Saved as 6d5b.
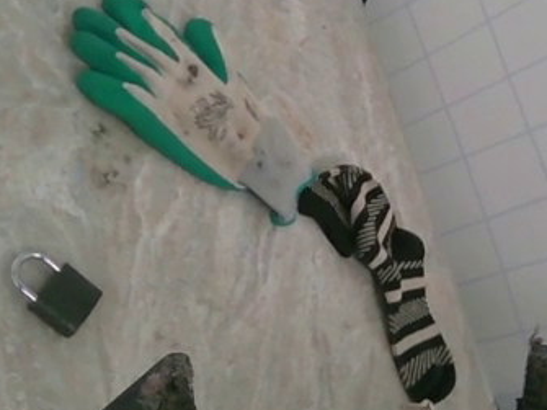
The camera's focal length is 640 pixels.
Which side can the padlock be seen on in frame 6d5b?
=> left
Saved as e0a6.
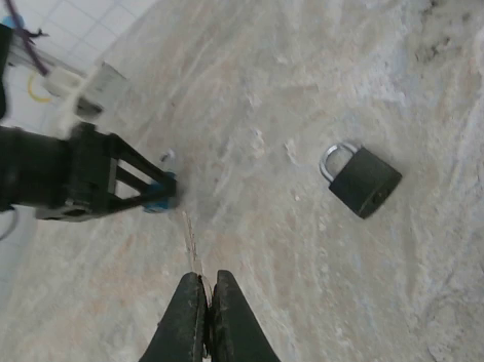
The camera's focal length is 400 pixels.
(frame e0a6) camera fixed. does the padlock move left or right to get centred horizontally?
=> left
